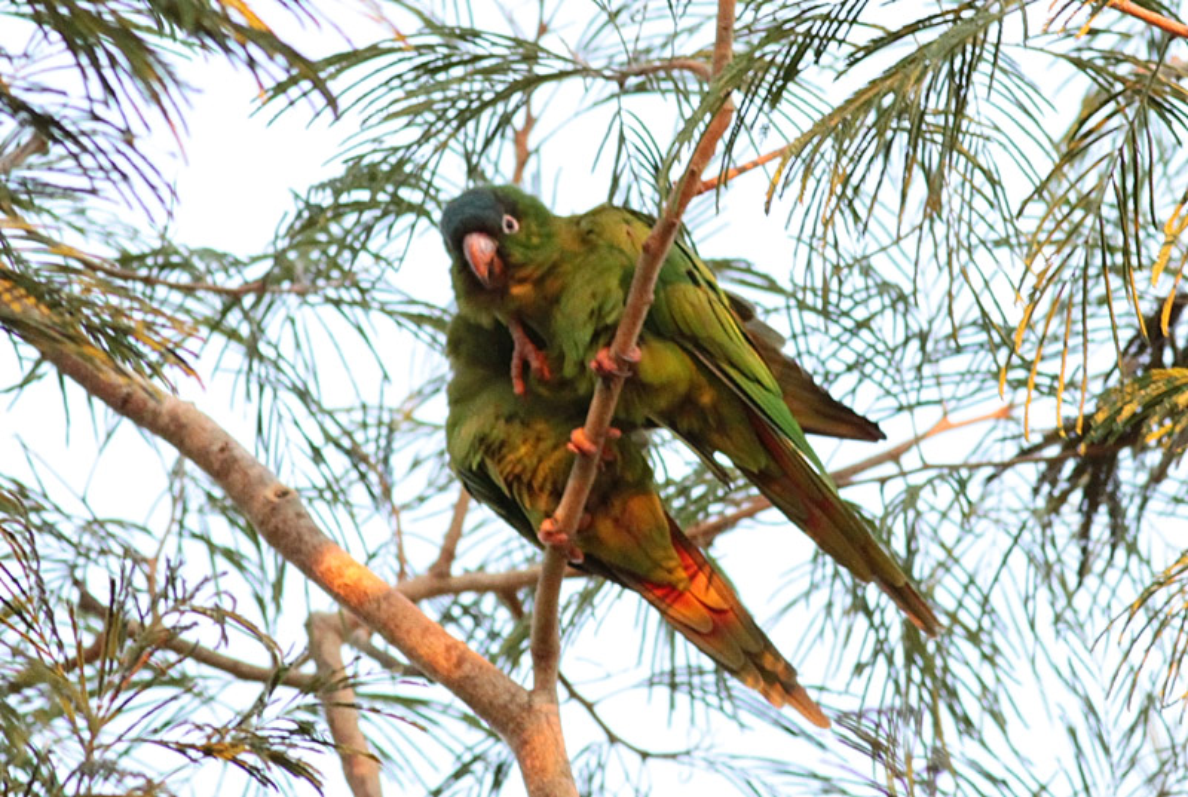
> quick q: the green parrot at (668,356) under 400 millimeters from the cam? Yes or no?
No
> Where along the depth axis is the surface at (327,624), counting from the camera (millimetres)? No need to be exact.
1218 millimeters
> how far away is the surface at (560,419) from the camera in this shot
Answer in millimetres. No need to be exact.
1088 millimeters
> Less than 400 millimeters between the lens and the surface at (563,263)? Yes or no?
No
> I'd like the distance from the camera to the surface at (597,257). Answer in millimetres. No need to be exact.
1075 millimeters
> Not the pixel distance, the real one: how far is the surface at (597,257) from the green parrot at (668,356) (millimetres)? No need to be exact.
65 millimeters
